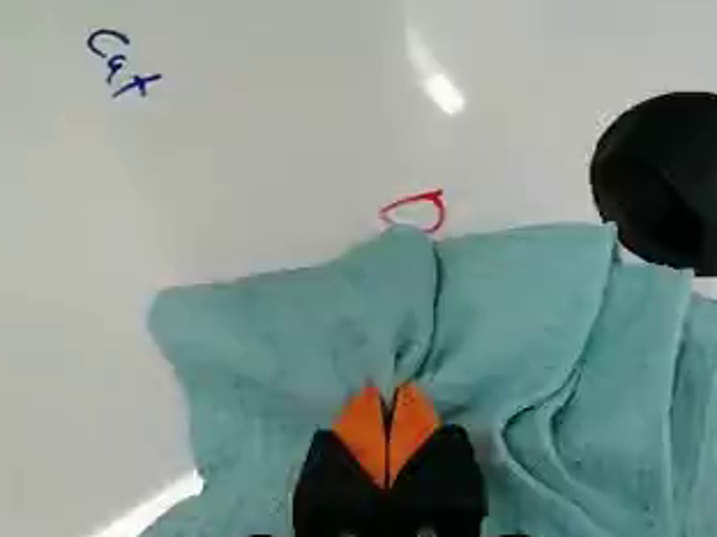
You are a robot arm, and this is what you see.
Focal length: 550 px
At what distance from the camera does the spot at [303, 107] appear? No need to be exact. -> The camera is 11 inches from the spot at [303, 107].
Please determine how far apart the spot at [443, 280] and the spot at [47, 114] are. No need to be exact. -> 9 inches or so.
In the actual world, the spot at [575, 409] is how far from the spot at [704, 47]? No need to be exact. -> I'd say 7 inches.
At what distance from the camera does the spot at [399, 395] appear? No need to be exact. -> Close to 7 inches.
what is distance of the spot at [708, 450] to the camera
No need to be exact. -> Estimated at 7 inches.
